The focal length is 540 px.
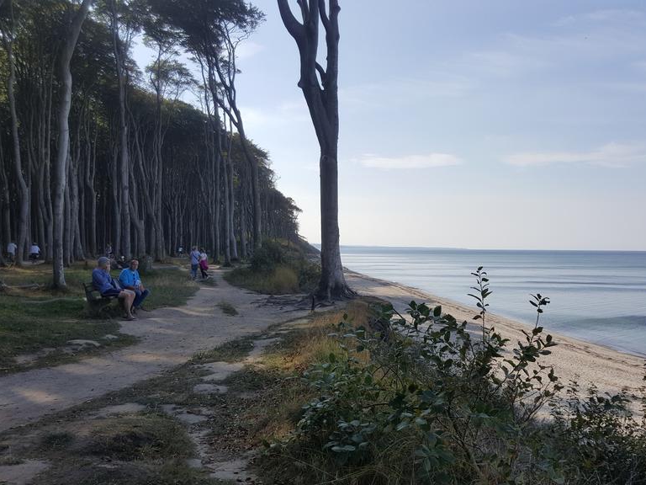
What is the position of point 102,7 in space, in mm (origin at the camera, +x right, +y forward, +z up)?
(-10119, 25427, 10761)

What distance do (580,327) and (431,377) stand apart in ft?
66.2

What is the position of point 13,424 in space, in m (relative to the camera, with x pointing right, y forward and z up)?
(-2.87, 5.18, -1.69)

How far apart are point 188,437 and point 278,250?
20.4 metres

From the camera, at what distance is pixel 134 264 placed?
12933 millimetres

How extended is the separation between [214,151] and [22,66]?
43.8 ft

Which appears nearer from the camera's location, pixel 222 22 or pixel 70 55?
pixel 70 55

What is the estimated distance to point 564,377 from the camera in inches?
422

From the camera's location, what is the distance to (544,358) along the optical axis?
1279 cm

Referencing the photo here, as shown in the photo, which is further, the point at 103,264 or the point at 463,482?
the point at 103,264

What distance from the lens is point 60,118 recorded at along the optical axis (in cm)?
1612

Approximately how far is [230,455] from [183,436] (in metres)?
0.53

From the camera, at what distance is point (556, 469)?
3.12 m

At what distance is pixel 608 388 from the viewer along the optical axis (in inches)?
400

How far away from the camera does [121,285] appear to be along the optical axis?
40.8 ft

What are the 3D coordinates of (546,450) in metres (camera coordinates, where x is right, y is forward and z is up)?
(1.31, 3.13, -1.22)

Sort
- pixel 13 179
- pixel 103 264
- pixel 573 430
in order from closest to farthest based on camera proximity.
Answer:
pixel 573 430
pixel 103 264
pixel 13 179

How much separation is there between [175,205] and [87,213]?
6779 millimetres

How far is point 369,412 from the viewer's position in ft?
12.8

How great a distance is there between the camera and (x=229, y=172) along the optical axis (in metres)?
36.5

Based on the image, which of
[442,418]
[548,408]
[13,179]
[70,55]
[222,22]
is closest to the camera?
[442,418]

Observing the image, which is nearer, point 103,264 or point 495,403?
point 495,403

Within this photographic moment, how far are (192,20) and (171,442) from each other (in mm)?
26450
